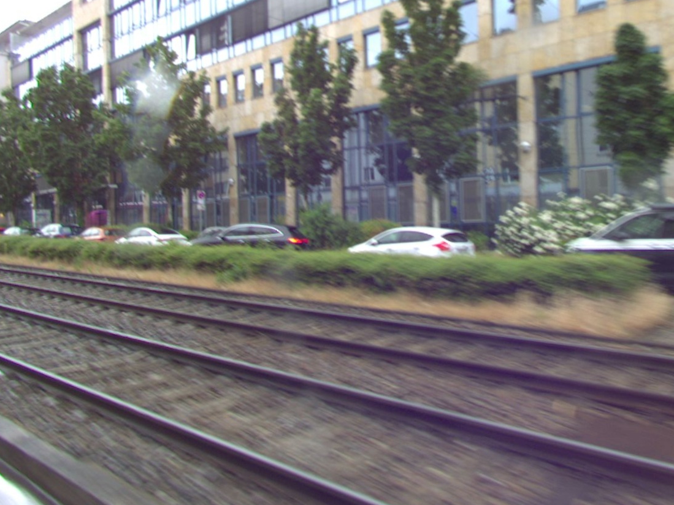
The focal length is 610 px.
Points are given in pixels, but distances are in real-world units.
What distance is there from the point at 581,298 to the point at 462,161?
442 inches

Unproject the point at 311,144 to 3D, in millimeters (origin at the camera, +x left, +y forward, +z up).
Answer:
(944, 23317, 3992)

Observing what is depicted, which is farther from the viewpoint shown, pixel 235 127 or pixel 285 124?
pixel 235 127

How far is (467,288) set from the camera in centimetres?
978

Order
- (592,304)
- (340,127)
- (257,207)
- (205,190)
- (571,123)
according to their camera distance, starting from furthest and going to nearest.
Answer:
(205,190) → (257,207) → (340,127) → (571,123) → (592,304)

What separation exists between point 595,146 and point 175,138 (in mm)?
20916

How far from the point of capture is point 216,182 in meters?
35.4

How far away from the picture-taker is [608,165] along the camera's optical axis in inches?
763

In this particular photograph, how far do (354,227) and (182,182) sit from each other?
18.3 m

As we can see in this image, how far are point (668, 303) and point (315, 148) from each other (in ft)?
55.0

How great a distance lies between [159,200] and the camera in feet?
131

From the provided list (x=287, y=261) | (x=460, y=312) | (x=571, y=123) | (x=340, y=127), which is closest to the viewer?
(x=460, y=312)

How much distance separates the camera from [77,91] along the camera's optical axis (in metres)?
39.8

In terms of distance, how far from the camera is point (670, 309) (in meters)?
8.01

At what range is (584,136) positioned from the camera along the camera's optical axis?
19977mm

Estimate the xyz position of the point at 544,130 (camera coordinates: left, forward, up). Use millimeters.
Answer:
(-7367, 20962, 4176)

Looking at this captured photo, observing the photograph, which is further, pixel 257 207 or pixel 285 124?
pixel 257 207

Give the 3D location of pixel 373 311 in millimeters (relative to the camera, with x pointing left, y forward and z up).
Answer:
(-636, 10476, -978)

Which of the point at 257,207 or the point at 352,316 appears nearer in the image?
the point at 352,316

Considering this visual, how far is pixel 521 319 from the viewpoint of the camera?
28.6ft

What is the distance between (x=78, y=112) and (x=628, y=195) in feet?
109

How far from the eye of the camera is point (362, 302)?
36.9 ft

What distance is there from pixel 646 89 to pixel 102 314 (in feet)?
44.4
